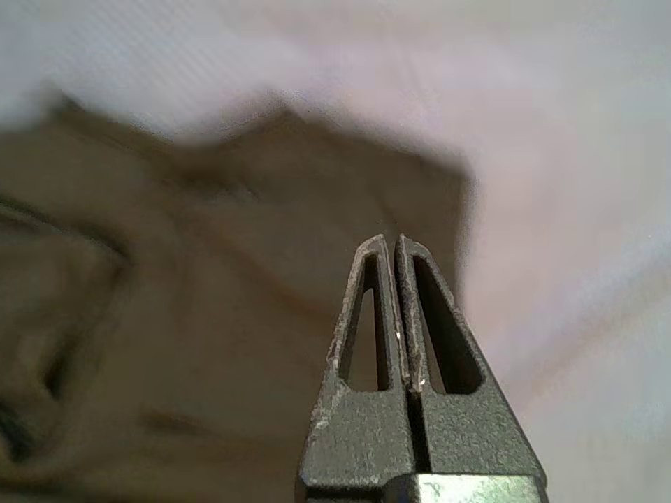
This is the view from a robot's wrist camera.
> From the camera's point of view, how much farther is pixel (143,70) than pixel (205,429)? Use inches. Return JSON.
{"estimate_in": 2.1}
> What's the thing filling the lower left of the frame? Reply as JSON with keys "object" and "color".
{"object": "crumpled cloth", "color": "dark brown"}
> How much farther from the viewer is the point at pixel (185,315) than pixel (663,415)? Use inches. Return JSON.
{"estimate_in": 2.6}
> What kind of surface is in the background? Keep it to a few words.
pale, pinkish-white surface, looks like fabric
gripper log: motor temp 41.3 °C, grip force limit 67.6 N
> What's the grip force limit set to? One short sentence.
The grip force limit is 67.6 N.
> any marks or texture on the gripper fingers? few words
speckled, worn, with small pale scuffs
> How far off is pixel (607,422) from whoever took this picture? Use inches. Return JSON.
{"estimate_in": 10.9}
